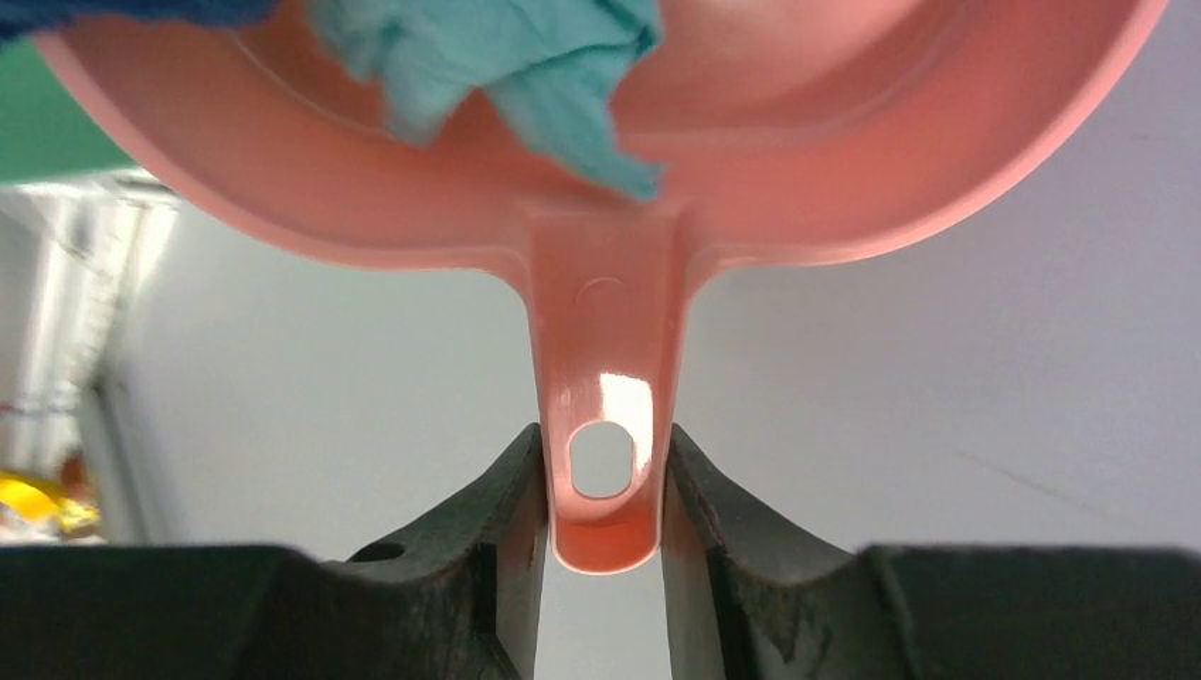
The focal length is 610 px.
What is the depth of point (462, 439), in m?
0.25
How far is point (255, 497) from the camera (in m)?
0.38
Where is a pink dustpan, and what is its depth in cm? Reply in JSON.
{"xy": [844, 119], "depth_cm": 10.2}
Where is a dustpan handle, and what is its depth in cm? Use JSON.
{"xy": [606, 301], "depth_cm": 10.2}
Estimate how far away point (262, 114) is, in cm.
9.1
